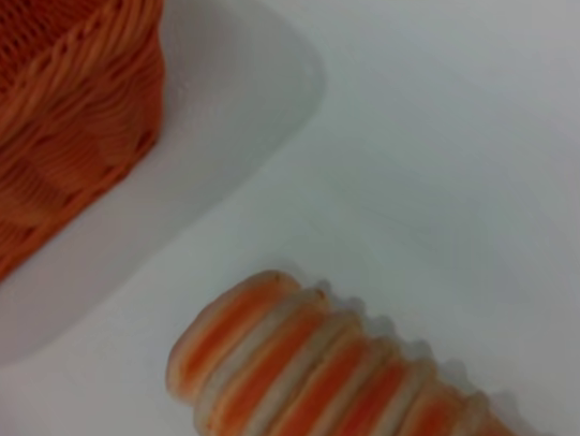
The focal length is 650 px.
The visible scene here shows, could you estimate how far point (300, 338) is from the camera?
19.7cm

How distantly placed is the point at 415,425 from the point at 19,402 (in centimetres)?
15.8

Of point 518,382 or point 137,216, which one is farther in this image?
point 137,216

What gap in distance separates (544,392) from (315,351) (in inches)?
3.14

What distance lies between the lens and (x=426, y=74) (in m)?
0.276

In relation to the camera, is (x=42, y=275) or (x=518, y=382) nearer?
(x=518, y=382)

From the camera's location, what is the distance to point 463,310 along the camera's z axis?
0.756 feet

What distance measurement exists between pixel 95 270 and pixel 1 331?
0.147ft

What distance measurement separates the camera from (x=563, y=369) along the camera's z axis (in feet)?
0.705

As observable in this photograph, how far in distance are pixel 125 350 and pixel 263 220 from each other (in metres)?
0.074

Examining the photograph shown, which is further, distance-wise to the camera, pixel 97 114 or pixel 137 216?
pixel 137 216

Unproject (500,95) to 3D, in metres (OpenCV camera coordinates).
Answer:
(0.085, -0.050, 0.264)

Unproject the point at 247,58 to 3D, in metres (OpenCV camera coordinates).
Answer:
(-0.020, -0.074, 0.303)

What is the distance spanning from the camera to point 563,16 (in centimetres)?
27.3

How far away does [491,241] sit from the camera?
0.783 feet

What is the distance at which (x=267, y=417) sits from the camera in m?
0.186

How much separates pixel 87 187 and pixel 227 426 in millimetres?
122

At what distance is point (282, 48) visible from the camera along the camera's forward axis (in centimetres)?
30.1

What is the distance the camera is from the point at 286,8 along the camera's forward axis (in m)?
0.311

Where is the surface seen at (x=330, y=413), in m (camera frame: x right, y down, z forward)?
(0.011, 0.055, 0.183)

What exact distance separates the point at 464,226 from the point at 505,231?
15 millimetres
